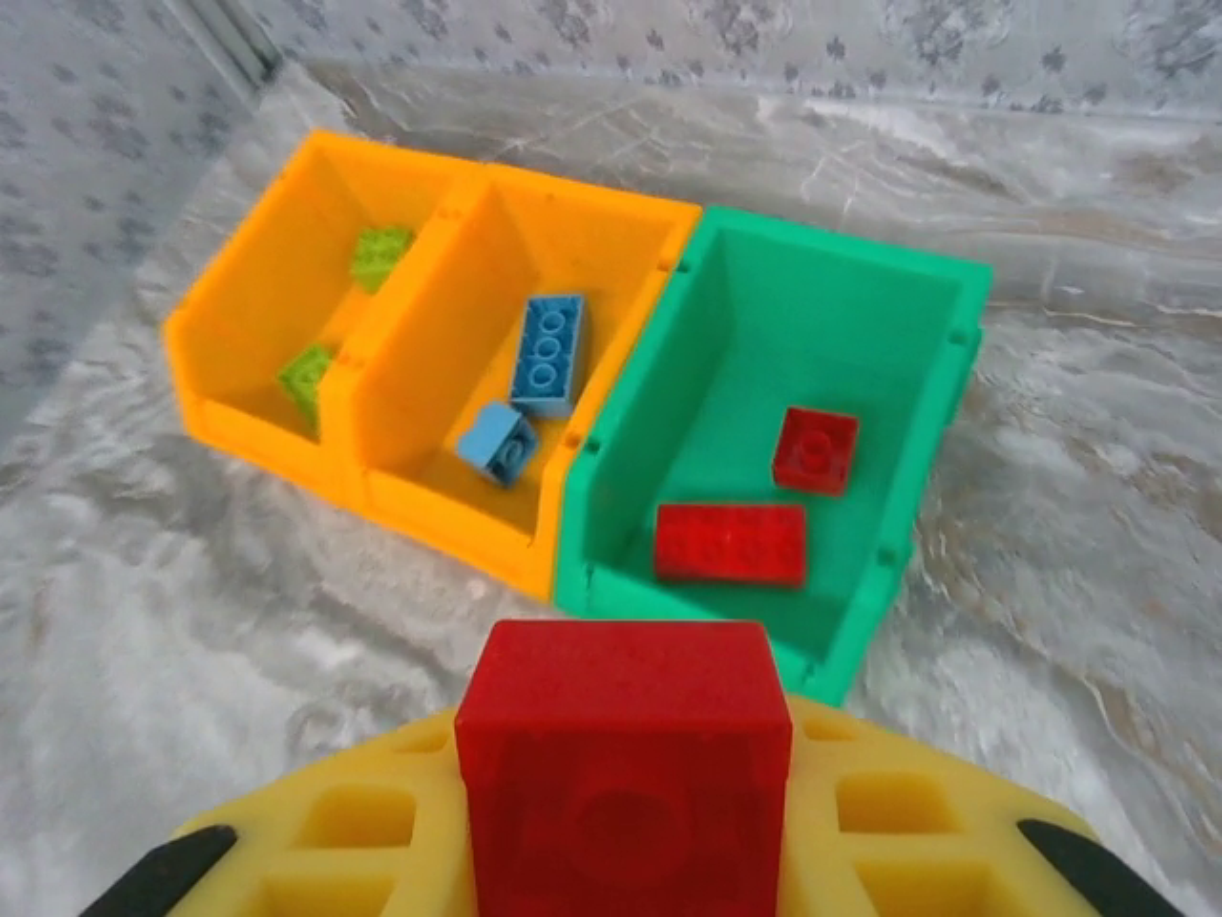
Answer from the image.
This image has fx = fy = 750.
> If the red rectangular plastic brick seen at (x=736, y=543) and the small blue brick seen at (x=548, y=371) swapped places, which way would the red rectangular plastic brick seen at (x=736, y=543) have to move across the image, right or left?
left
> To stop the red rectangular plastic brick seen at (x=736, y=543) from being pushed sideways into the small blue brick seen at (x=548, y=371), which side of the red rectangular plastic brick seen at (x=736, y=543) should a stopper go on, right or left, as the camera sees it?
left
